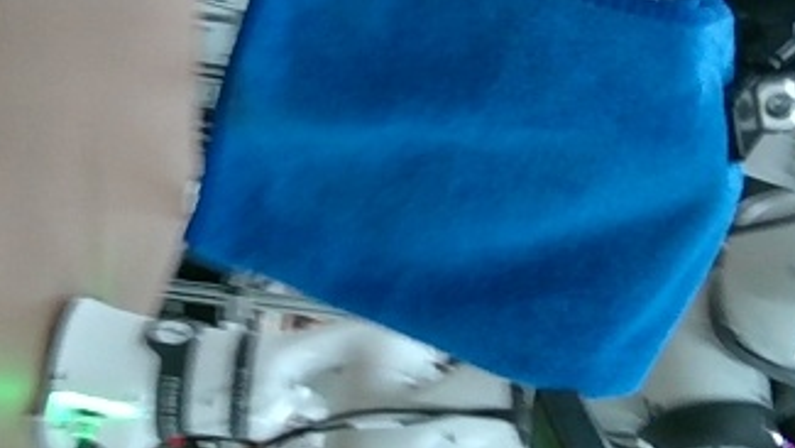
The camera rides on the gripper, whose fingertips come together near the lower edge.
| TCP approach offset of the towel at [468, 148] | 10 centimeters |
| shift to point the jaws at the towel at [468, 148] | right 5 centimeters and up 4 centimeters |
